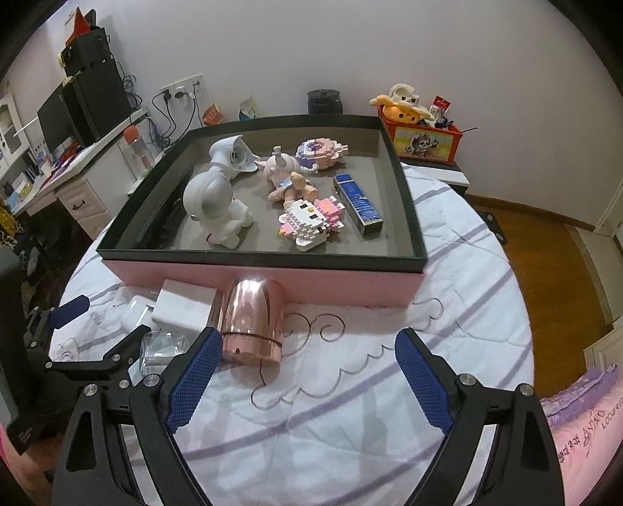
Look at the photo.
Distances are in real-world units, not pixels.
Between the spot at pixel column 325, row 99 and the spot at pixel column 148, row 107, the distance is 0.898 meters.
Seen from the camera, the spot at pixel column 147, row 176 lies at a depth of 0.224 meters.
Measured from the camera, the spot at pixel column 325, row 99 sits behind the spot at pixel column 440, row 325 by 0.590 meters.
Between the spot at pixel column 418, row 346 and the spot at pixel column 246, row 304, the one more in the foreground is the spot at pixel column 418, row 346.
In this image, the depth of the spot at pixel column 148, row 107 is roughly 0.819 meters.
distance from the spot at pixel column 305, row 374 to the spot at pixel column 418, row 346 is roughly 0.088 meters
